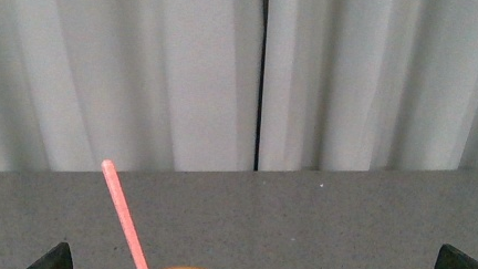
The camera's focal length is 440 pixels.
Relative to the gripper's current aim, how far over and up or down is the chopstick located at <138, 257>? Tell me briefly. It needs 5.6 cm left and 14.1 cm down.
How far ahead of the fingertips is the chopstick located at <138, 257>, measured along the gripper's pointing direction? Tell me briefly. Close to 15.1 cm.
